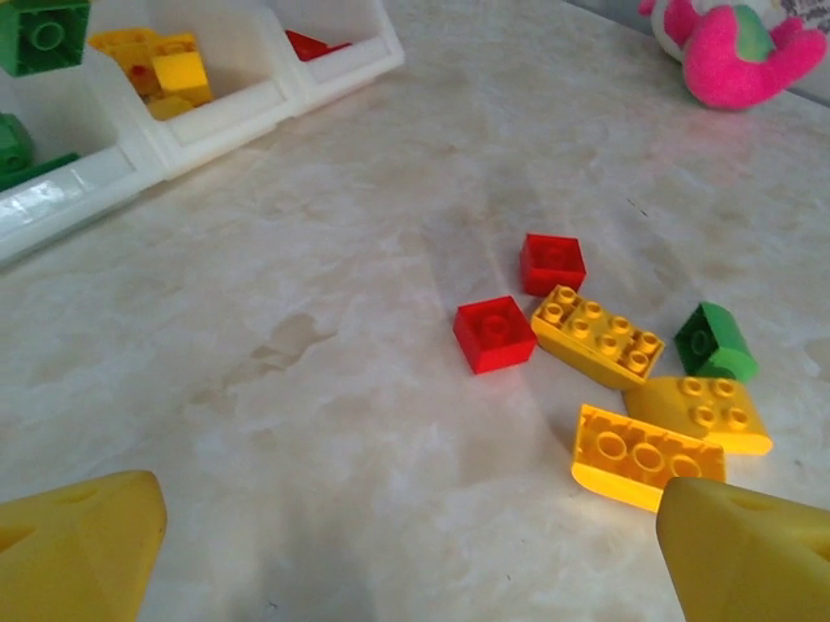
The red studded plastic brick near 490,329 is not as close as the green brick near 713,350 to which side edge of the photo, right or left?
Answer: Right.
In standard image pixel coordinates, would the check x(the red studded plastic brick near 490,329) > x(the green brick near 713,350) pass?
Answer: No.
